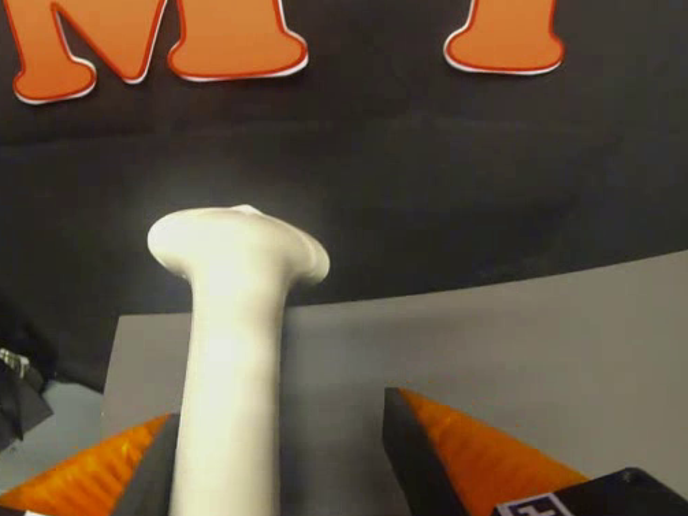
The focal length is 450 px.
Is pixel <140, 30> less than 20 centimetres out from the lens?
no
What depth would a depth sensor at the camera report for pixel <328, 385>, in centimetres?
20.2
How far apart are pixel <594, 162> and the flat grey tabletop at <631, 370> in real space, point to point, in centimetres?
55.6
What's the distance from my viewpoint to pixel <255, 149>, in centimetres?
55.9
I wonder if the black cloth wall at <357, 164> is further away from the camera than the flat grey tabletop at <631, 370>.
yes
